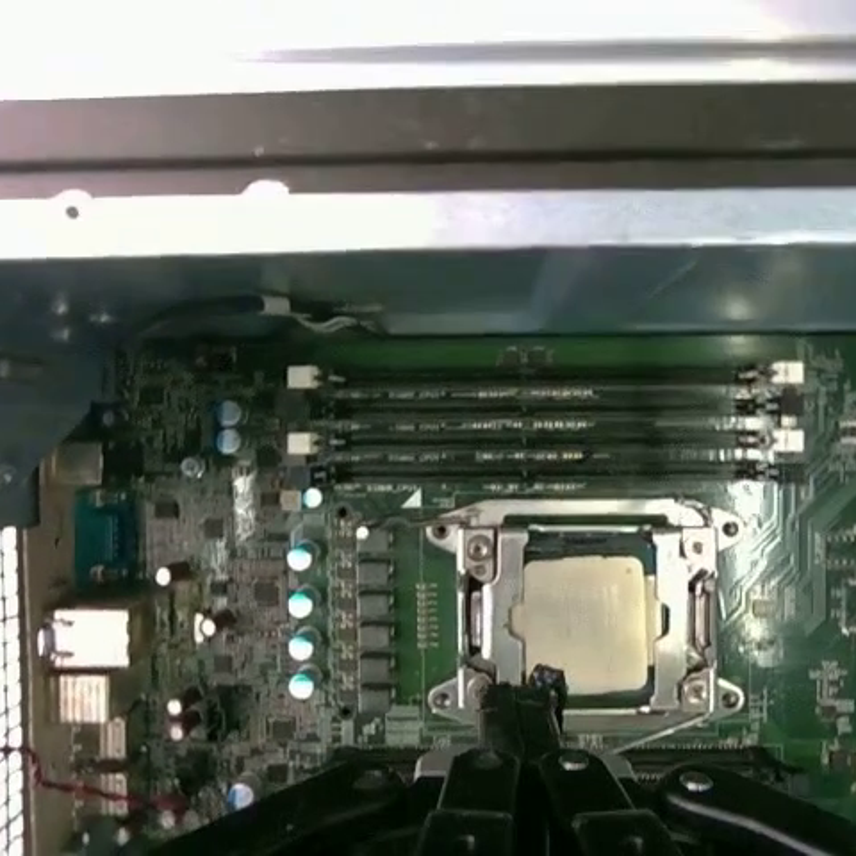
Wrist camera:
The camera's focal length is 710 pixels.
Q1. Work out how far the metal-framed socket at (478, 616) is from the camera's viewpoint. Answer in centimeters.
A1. Around 22.7 centimeters.

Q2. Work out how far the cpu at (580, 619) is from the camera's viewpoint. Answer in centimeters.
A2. Around 22.4 centimeters.

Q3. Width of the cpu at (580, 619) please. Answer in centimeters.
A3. About 4.2 centimeters across.

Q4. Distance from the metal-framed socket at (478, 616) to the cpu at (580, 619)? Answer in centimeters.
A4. ~3.2 centimeters

